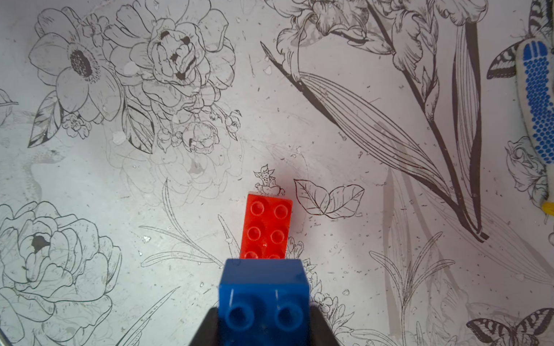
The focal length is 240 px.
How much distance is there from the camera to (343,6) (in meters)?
0.226

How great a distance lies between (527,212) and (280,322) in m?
0.298

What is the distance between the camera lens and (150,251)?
0.703 feet

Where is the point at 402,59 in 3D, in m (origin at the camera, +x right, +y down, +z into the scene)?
(0.114, -0.096, 0.233)

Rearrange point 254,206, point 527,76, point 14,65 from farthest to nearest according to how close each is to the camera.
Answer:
point 527,76
point 14,65
point 254,206

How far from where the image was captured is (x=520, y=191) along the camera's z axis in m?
0.250

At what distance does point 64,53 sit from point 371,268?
0.329 meters

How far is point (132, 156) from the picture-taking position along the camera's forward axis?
0.690ft

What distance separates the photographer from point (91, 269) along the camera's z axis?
20.9 cm

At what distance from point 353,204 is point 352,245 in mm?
36

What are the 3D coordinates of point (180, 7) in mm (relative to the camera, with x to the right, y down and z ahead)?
(-84, -133, 212)

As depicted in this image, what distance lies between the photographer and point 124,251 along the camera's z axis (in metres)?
0.212

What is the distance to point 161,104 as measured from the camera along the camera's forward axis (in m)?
0.212

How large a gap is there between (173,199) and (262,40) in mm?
154

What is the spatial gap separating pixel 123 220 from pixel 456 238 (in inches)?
12.37

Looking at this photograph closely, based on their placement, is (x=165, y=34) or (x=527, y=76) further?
(x=527, y=76)

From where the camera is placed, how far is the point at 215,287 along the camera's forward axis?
8.70 inches

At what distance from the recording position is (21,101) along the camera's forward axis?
20.0cm

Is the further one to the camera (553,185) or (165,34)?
(553,185)

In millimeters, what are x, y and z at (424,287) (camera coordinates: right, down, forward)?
(142, 104, 242)

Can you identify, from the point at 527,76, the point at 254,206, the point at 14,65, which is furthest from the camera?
the point at 527,76

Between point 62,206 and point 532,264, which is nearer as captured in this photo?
point 62,206

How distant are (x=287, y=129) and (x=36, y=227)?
0.786 ft
